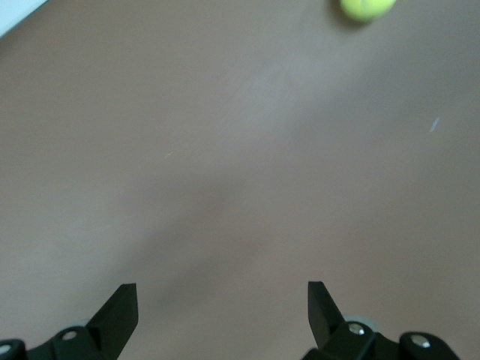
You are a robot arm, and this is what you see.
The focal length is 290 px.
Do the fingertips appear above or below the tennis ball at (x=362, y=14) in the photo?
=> below
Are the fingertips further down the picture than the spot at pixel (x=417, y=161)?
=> yep
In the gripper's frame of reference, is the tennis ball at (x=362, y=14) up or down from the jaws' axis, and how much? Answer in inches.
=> up: 9.3
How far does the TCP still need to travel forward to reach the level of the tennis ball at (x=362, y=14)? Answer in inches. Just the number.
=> 8.2
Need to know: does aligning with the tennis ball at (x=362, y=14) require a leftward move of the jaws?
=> nope
